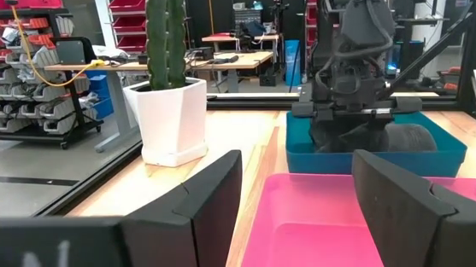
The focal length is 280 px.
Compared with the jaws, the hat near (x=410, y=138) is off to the right.
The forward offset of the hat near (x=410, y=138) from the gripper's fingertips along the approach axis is 28.8 centimeters.
